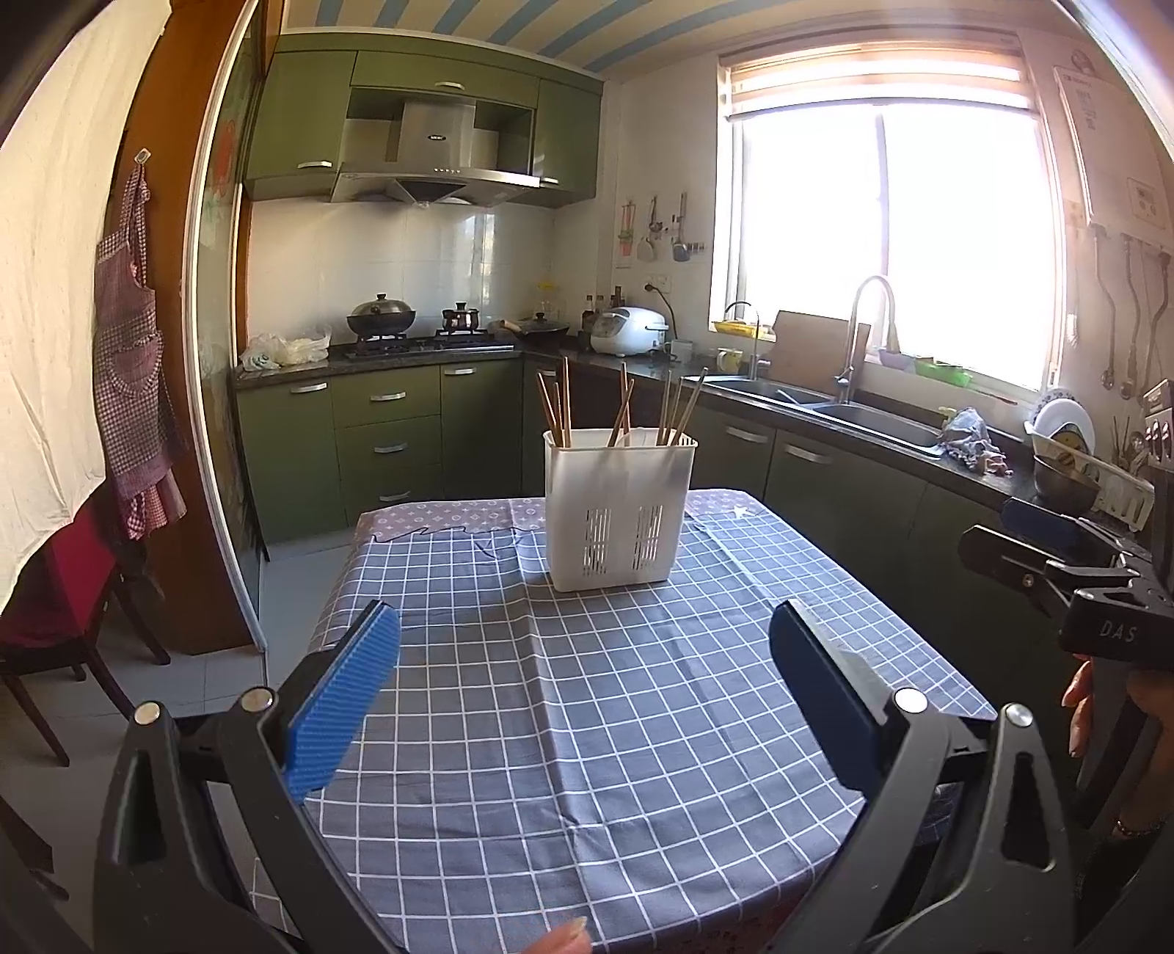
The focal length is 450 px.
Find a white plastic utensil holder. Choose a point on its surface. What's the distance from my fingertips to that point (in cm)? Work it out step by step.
Where the fingertips would meet: pixel (582, 598), depth ~ 13.1 cm
White plastic utensil holder: pixel (621, 508), depth ~ 43.2 cm
Forward = object depth - fingertip depth = 43.2 - 13.1 = 30.1 cm
Right of the fingertips ~ 3.6 cm
Down from the fingertips ~ -0.8 cm
Straight-line distance = sqrt(forward**2 + right**2 + down**2) = sqrt(30.1**2 + 3.6**2 + (-0.8)**2) = 30.3 cm
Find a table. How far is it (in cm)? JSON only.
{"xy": [588, 734], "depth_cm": 29.1}
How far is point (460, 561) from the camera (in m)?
0.50
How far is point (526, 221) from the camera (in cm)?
229.1
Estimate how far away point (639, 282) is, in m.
2.04
